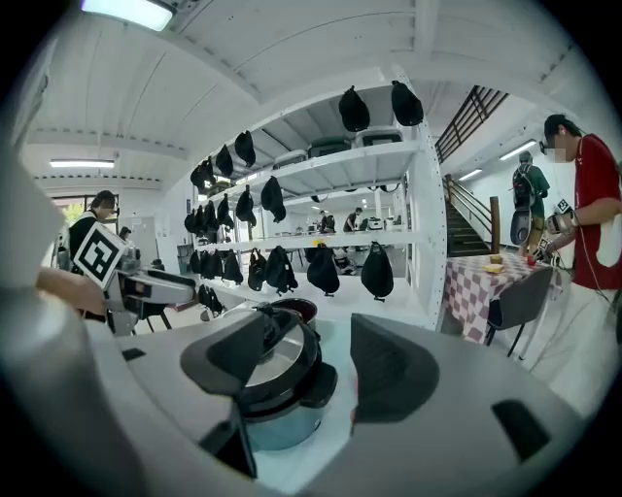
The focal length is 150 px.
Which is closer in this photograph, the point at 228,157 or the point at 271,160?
the point at 228,157

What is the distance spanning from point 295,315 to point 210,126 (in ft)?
9.48

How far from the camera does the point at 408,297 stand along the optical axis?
785mm

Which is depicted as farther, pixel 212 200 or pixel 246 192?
pixel 212 200

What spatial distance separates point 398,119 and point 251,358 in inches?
36.73

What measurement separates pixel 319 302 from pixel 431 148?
100.9cm

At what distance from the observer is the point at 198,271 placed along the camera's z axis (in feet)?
4.00

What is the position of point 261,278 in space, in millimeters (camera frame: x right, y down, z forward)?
(-316, 222, 929)

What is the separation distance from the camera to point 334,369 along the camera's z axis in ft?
0.65

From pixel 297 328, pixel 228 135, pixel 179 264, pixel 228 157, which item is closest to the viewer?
pixel 297 328

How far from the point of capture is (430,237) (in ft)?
1.75

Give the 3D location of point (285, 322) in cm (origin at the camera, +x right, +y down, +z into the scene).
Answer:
(-5.1, 16.3, 28.1)

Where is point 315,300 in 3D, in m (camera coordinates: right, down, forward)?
(0.035, 0.352, 0.887)

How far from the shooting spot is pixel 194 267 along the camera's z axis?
1220 millimetres

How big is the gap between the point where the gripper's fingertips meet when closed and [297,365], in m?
0.15

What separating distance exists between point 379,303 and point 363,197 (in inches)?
206.32

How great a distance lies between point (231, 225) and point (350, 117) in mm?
1004

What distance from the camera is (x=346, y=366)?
368 mm

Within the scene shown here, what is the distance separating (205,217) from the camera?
1.06 m

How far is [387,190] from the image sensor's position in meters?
1.14

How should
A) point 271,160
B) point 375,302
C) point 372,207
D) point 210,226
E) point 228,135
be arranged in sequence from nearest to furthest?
point 375,302 < point 210,226 < point 271,160 < point 228,135 < point 372,207

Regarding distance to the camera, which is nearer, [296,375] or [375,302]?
[296,375]

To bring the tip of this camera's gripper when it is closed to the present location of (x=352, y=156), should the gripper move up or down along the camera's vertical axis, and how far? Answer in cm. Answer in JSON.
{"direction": "up", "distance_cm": 47.6}

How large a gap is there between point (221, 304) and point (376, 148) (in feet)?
5.88

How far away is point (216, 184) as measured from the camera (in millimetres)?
1297

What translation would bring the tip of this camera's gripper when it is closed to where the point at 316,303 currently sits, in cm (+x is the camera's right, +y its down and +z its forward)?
(4.7, 30.4, 74.4)

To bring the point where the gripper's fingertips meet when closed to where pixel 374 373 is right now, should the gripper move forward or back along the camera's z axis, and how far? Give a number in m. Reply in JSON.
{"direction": "back", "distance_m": 0.047}
